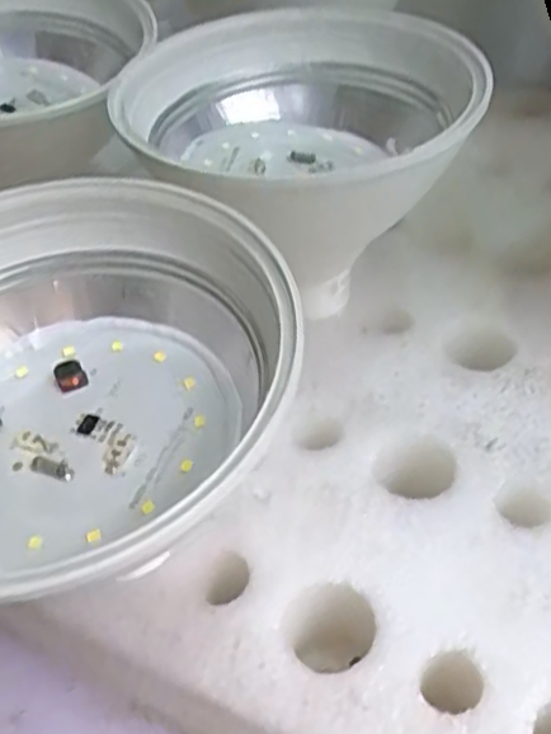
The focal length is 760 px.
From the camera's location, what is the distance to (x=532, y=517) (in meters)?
0.220

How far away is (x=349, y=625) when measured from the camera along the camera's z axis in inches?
7.90

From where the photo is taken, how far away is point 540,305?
28.5cm

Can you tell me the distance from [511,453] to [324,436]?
2.35 inches

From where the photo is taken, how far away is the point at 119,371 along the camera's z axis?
0.205 m

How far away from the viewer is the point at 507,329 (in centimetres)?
27.8

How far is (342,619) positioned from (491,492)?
0.062 meters

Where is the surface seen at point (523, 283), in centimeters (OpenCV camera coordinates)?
(9.7, -3.2, 29.6)

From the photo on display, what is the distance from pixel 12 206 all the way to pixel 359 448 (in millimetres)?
125

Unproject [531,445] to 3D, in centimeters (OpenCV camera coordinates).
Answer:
(8.1, 2.5, 23.6)

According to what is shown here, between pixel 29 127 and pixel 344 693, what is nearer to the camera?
pixel 344 693

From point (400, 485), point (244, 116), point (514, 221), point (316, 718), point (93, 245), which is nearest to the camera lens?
point (316, 718)

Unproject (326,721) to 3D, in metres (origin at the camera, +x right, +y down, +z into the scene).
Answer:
(0.013, 0.088, 0.183)

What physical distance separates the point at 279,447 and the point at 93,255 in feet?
0.281

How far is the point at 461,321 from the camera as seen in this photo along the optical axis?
0.929ft

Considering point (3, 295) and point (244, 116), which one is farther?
point (244, 116)

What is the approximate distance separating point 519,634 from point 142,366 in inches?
4.82

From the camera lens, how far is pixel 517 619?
0.646 ft

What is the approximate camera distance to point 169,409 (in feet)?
0.631

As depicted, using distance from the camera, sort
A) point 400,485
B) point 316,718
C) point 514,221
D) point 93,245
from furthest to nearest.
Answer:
point 514,221
point 400,485
point 93,245
point 316,718

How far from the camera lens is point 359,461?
0.791 ft

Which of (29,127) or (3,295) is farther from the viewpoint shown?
(29,127)

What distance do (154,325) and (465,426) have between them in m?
0.105
